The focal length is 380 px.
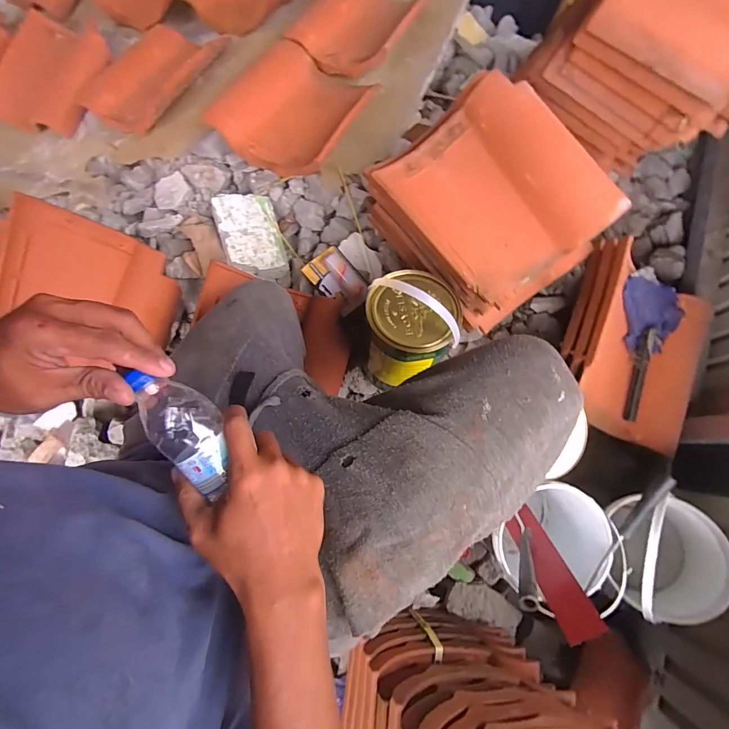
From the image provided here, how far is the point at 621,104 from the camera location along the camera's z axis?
0.718 m

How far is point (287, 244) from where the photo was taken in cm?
91.2

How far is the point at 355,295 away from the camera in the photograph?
0.844 m

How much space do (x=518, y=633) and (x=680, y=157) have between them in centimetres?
128.4

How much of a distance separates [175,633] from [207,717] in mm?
83

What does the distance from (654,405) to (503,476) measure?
0.574 meters

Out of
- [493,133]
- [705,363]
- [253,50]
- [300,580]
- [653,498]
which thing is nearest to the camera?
[300,580]

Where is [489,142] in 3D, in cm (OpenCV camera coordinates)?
(21.6, -38.4, 66.3)

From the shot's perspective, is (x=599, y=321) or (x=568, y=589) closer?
(x=568, y=589)

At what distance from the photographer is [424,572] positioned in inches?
14.15

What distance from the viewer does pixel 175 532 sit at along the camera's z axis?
32.4cm

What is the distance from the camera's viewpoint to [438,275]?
70.8cm

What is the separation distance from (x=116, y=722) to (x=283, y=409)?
1.011 ft

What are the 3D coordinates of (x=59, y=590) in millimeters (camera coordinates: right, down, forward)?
(-163, 121, 205)

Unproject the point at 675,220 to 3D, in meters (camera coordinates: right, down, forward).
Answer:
(0.812, -0.377, 1.002)

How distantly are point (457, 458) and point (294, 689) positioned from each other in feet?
0.679

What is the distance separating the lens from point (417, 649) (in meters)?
0.576

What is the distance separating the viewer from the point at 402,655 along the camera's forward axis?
0.554 meters

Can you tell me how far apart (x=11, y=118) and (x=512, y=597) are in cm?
175.8

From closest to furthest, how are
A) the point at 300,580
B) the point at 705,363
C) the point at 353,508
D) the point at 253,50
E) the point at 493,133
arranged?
the point at 300,580 < the point at 353,508 < the point at 493,133 < the point at 705,363 < the point at 253,50

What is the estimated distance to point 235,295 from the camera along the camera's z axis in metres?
0.668

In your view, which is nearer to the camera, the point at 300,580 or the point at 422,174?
the point at 300,580

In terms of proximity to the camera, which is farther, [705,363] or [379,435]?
[705,363]
